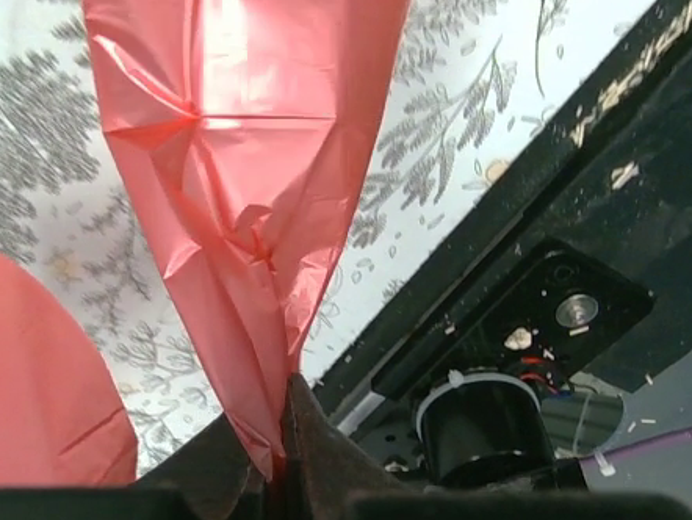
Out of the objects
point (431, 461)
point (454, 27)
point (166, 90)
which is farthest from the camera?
point (431, 461)

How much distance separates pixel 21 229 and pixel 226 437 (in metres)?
0.221

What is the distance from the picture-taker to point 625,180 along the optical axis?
0.278m

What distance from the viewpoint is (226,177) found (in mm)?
117

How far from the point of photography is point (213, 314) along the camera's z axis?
109mm

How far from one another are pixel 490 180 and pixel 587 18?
69 mm

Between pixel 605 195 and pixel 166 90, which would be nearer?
pixel 166 90

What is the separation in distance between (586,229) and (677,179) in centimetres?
4.0

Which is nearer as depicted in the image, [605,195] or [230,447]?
[230,447]

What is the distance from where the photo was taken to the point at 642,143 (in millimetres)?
268

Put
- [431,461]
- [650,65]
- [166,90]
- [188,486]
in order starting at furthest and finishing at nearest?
[431,461] → [650,65] → [166,90] → [188,486]

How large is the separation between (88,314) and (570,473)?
23.6 centimetres

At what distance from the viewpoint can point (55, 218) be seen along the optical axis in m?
0.266

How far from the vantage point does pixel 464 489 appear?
286 millimetres

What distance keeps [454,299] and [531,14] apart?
134 millimetres

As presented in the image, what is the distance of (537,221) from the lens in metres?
0.288

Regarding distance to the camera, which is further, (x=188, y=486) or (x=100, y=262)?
(x=100, y=262)

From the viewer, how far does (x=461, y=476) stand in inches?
11.25

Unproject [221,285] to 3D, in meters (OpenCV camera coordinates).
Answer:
(-0.023, 0.005, 0.110)

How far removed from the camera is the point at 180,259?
109 millimetres

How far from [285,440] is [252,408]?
0.013 meters

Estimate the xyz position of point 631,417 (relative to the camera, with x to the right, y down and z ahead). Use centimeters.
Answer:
(16.5, 9.2, 36.6)

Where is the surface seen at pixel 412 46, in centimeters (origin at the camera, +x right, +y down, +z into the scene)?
(2.4, -7.8, 23.3)
